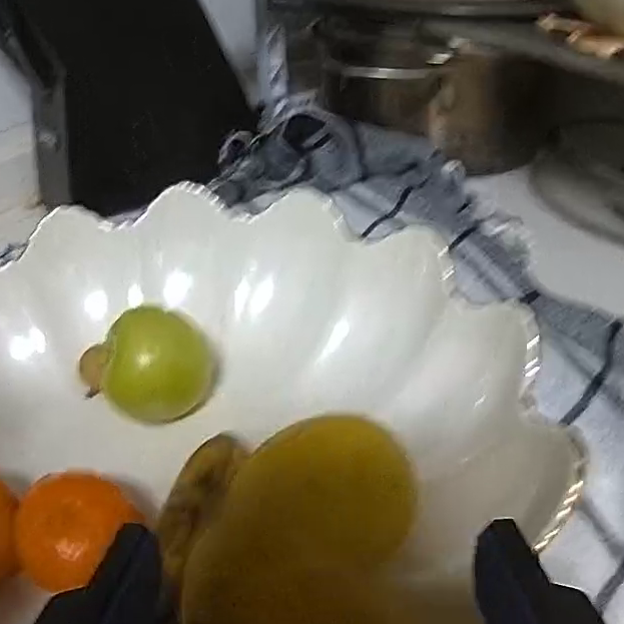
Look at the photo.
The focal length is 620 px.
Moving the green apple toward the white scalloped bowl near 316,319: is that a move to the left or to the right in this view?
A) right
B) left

A)

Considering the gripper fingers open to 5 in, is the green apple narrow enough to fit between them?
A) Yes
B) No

A)

